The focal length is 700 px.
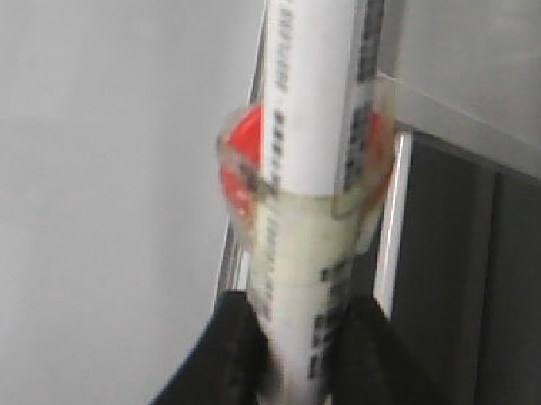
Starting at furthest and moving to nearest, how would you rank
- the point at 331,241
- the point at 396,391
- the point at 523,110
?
the point at 523,110 → the point at 331,241 → the point at 396,391

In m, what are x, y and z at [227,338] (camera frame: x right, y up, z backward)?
(-0.006, -0.018, -0.097)

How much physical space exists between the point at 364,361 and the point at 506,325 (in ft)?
2.851

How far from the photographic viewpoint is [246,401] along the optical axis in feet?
0.288

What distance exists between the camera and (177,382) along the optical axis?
0.285ft

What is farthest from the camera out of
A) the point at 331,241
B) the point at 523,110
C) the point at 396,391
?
the point at 523,110

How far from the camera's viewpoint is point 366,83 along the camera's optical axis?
0.305 feet

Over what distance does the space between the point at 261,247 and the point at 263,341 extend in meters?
0.018

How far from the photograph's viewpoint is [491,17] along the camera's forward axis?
41.2 cm

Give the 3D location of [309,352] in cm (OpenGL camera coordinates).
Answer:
(0.6, -2.5, -11.8)

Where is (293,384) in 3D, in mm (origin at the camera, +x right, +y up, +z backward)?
(4, -31, -122)

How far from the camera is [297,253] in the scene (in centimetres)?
10.6

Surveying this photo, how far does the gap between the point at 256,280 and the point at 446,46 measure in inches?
11.58

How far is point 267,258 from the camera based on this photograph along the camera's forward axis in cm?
10.9

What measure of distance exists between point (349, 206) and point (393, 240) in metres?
0.247

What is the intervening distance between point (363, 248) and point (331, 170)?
21 mm

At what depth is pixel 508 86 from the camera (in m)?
0.431

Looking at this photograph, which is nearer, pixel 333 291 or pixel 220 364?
pixel 220 364

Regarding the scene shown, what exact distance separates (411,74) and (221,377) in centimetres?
28.5

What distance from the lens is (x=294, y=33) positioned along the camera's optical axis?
0.087 metres

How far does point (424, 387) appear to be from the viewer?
0.283 ft

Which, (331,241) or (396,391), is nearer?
(396,391)
